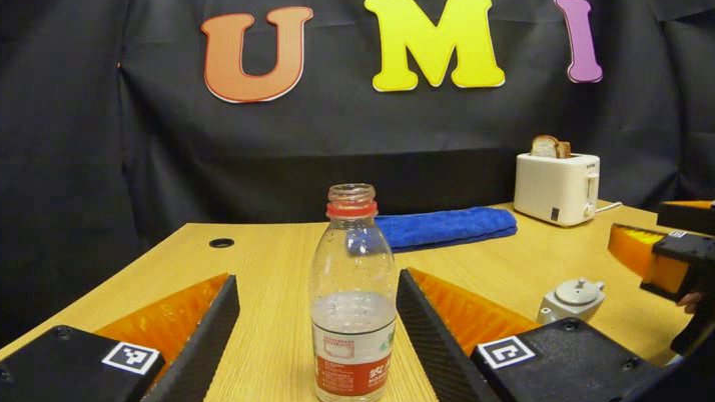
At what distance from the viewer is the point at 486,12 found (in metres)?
0.648

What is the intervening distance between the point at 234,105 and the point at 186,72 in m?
0.175

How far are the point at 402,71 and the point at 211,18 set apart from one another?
1.750 ft

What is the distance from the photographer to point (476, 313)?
117 millimetres

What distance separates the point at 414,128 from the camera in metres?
0.717

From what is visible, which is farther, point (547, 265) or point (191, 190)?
point (191, 190)

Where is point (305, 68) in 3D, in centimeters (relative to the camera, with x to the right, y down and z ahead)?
(-11.8, -35.3, 68.7)

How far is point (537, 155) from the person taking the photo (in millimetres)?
666

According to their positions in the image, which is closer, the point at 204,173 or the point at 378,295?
the point at 378,295

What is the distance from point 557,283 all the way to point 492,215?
0.858ft

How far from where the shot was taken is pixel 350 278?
0.177m

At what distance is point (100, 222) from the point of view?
23.96 inches

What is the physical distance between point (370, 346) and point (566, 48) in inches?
36.76

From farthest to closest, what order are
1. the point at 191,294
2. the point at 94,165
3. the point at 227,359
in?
the point at 94,165
the point at 227,359
the point at 191,294

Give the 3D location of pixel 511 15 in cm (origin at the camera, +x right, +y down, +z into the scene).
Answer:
(44.3, -53.5, 65.6)

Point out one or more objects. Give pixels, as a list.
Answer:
- teapot [572,299]
- clear water bottle [352,310]

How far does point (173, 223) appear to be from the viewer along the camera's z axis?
76.0 cm

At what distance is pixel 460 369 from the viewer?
0.082 metres
